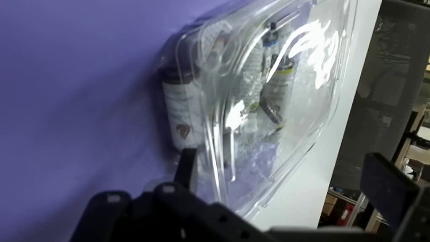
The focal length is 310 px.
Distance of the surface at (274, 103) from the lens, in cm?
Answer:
23.4 cm
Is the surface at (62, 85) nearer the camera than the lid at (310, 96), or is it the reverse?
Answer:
the surface at (62, 85)
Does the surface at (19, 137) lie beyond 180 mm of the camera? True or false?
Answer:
false
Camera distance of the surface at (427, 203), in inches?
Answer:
4.2 in
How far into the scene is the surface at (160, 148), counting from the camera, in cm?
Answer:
21.8 cm
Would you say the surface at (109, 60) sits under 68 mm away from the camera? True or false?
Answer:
false
